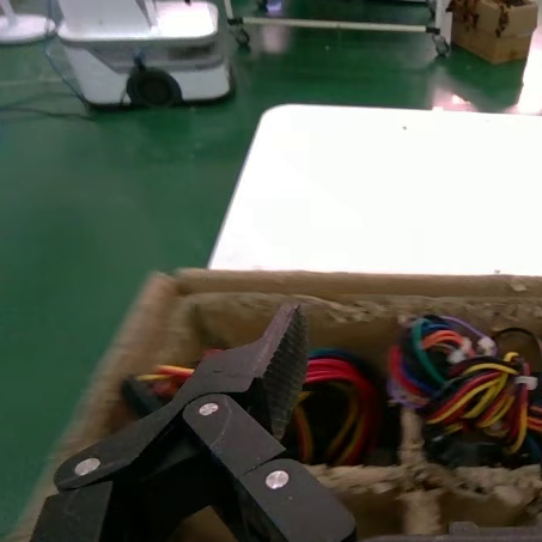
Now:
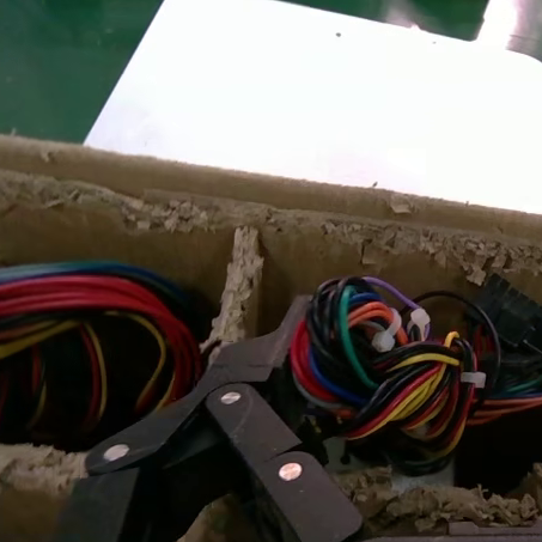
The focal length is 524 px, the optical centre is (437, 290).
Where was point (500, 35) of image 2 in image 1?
[540, 95]
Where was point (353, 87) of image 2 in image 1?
[425, 173]
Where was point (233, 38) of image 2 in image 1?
[320, 146]
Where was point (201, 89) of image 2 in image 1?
[301, 193]
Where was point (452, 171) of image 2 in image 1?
[523, 236]
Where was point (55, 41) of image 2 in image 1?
[155, 161]
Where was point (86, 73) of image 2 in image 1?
[181, 184]
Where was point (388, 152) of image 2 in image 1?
[464, 226]
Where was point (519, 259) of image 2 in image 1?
out of view
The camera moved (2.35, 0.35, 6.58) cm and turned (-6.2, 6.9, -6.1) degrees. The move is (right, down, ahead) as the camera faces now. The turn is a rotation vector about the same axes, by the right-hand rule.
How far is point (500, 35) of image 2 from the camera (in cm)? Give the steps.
Same point in image 1: (540, 95)
Lens distortion: small
Corrected for the turn = (540, 95) rotated by (6.2, -6.9, 6.1) degrees = (503, 41)
Shift in y = 41 - 35 = 6 px, too small to triangulate
Depth by eye ≈ 242.5 cm
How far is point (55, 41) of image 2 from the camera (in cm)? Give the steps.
Same point in image 1: (155, 161)
Lens distortion: too large to triangulate
Depth by eye ≈ 171.2 cm
